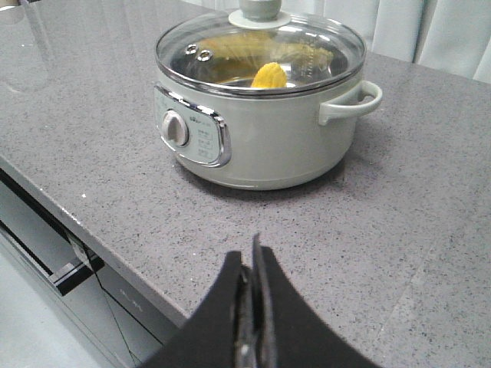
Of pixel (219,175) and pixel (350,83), pixel (219,175) is lower.
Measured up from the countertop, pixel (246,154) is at 0.072 m.
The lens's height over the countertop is 0.305 m.
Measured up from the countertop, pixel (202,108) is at 0.118 m.
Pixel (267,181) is 0.036 m above the countertop.
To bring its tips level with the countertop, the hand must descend 0.205 m.
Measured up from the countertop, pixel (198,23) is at 0.147 m.
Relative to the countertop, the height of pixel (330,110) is 0.118 m.
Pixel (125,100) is 0.000 m above the countertop.
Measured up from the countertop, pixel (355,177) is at 0.000 m.
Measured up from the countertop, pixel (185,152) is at 0.060 m.
